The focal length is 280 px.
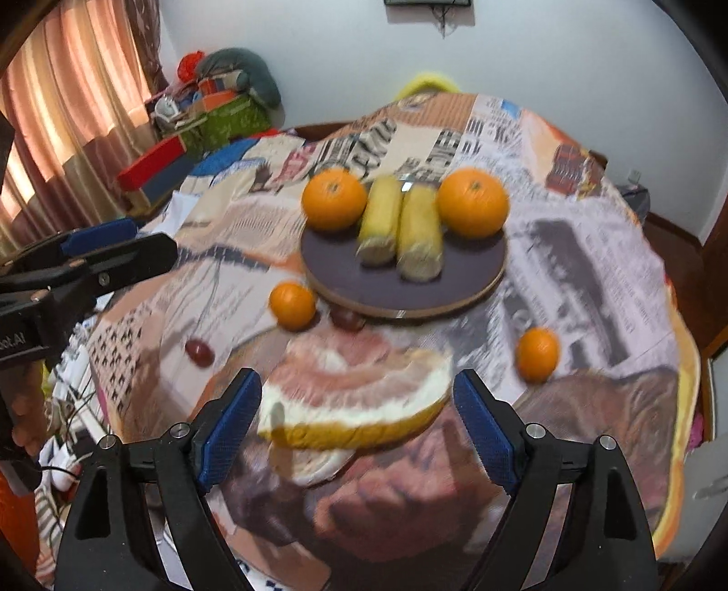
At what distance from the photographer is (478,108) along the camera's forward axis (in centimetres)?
45.6

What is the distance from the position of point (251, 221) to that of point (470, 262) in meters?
0.241

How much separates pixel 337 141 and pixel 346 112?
118.6 centimetres

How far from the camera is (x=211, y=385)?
18.6cm

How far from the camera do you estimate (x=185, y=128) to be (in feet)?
3.731

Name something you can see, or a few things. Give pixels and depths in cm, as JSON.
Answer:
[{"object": "dark round plate", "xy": [401, 281], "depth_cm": 23.1}]

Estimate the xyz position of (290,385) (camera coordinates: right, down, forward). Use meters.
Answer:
(-0.036, 0.046, 0.148)

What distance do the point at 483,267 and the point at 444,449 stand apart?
5.78 inches

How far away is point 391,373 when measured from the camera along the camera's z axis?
158 millimetres

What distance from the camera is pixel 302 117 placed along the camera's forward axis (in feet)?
4.640

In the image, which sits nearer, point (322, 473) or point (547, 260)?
point (322, 473)

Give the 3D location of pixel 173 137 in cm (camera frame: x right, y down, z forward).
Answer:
(-70.6, -63.6, 78.5)

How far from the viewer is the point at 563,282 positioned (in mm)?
201

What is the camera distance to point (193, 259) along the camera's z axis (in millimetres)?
285

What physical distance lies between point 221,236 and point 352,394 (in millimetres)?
259

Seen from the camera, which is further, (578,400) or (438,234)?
(438,234)

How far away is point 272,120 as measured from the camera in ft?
4.818

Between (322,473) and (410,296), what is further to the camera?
(410,296)
